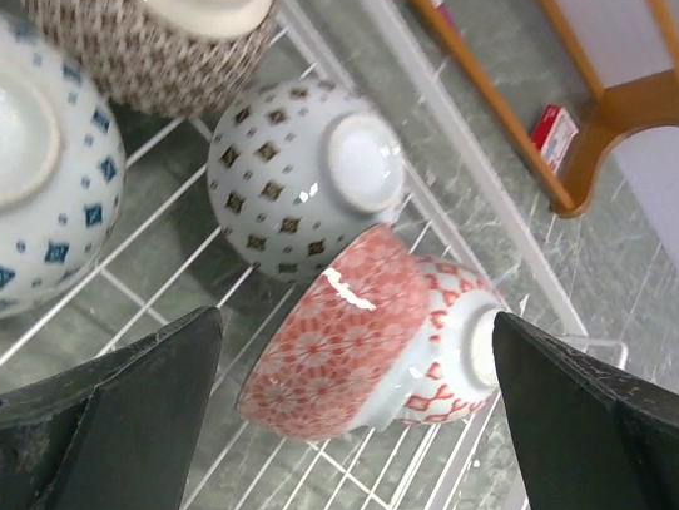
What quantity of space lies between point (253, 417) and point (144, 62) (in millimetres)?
157

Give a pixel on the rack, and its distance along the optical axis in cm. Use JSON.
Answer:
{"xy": [461, 140], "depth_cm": 28.2}

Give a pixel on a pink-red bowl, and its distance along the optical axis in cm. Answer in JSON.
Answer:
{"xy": [361, 341], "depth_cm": 19.3}

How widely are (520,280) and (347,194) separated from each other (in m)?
0.322

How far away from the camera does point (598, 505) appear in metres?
0.063

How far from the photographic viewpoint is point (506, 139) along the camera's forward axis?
0.490 m

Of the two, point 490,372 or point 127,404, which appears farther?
point 490,372

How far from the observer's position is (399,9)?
1.329 feet

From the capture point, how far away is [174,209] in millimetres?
286

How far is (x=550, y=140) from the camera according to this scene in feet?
1.636

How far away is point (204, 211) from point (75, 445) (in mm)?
234

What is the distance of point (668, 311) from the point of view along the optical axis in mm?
738

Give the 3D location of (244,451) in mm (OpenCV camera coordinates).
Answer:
(-58, 121, 303)

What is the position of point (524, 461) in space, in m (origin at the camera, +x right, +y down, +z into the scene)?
(0.036, 0.041, 0.095)

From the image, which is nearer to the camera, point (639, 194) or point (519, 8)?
point (519, 8)

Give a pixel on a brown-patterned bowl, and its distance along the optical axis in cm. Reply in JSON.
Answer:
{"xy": [148, 15], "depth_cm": 19.4}

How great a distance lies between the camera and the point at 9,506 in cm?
6.4

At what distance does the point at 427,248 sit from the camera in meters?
0.411

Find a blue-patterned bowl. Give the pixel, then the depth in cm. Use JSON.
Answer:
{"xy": [23, 166], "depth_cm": 15.7}

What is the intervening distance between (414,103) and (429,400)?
24.6 centimetres

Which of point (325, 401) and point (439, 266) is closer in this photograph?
point (325, 401)
